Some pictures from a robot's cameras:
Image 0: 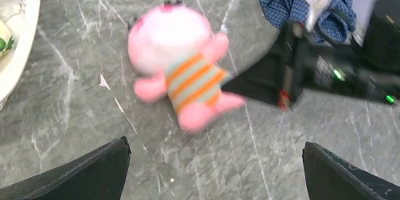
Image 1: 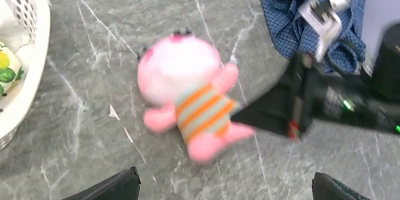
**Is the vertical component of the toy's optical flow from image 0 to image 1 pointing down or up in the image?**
down

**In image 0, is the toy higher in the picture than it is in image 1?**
yes

